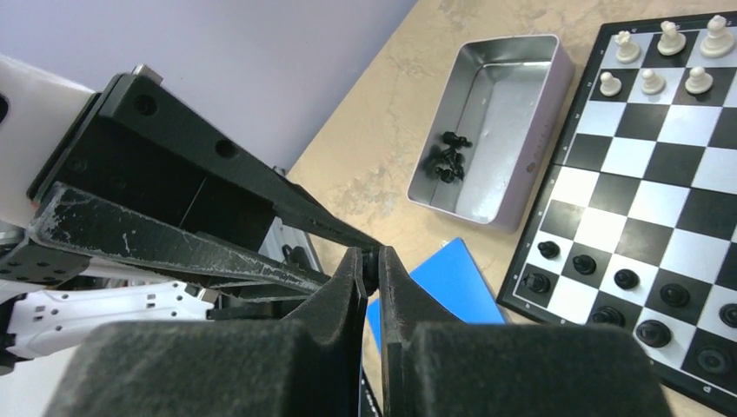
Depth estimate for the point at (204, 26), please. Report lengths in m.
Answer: The depth is 0.504 m.
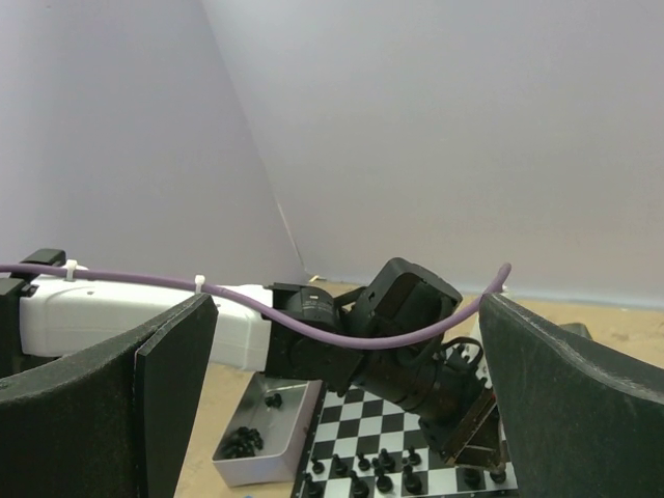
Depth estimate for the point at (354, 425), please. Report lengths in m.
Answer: The depth is 0.618 m.
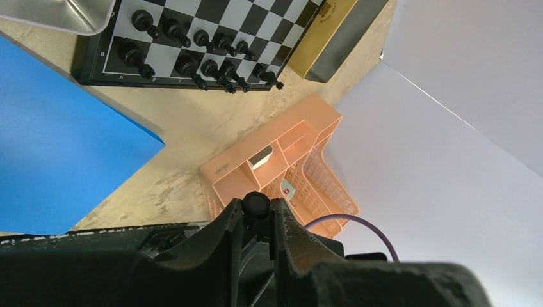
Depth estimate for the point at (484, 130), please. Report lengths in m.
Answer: The depth is 0.782 m.
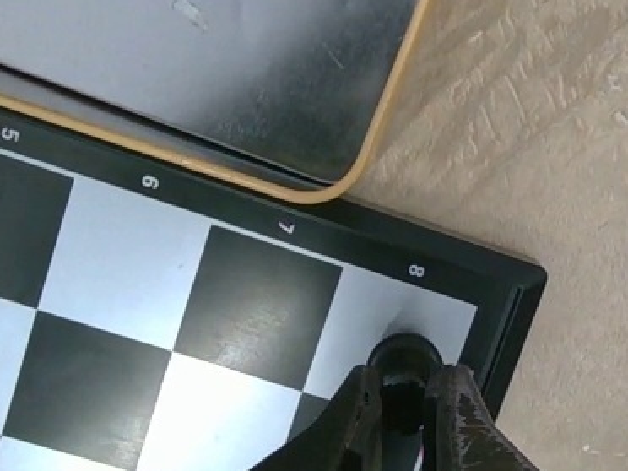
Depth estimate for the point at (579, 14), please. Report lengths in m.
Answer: The depth is 0.173 m.
